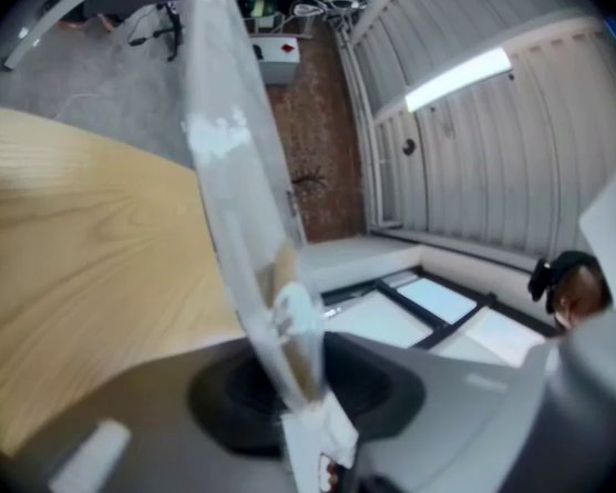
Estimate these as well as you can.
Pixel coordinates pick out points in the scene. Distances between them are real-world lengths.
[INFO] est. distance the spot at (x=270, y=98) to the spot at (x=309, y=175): 143 centimeters.
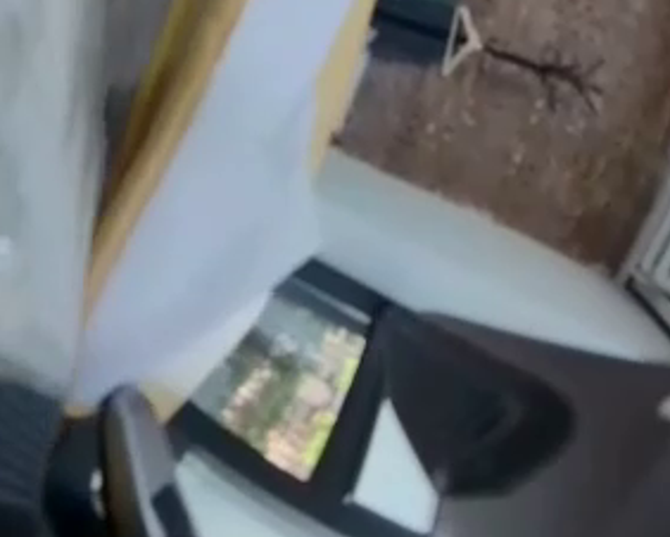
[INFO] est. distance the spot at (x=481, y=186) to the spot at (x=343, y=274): 134 centimeters.
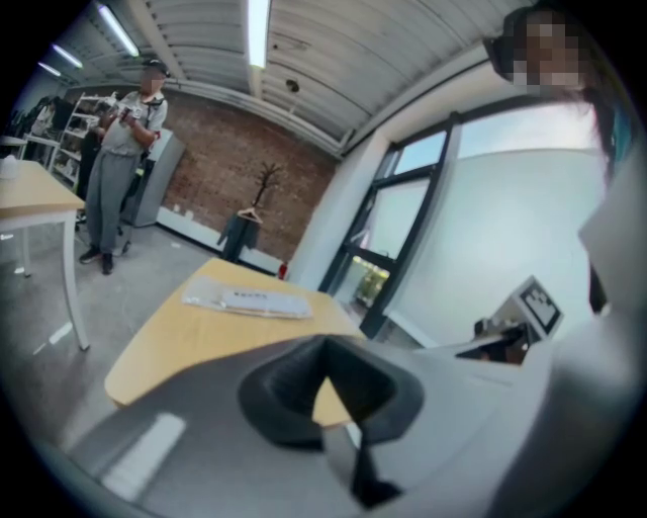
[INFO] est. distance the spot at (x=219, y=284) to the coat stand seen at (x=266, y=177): 226 centimeters.
